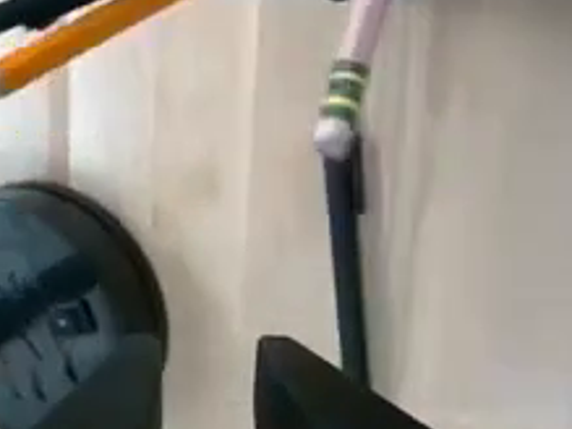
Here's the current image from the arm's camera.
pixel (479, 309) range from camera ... 32 centimetres
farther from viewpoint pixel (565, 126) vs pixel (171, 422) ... pixel (171, 422)
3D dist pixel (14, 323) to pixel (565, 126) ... 24 centimetres
